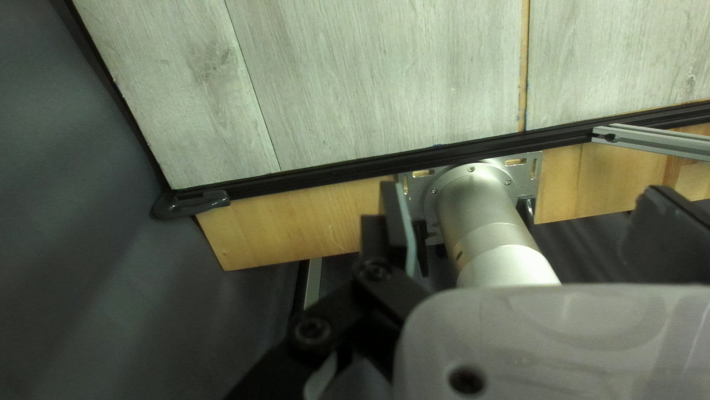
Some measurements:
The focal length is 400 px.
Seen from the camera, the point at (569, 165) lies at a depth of 52.0 centimeters.
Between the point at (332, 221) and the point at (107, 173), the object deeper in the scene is the point at (332, 221).
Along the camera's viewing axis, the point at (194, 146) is 51.2 centimeters out.
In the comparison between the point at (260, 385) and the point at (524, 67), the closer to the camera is the point at (260, 385).
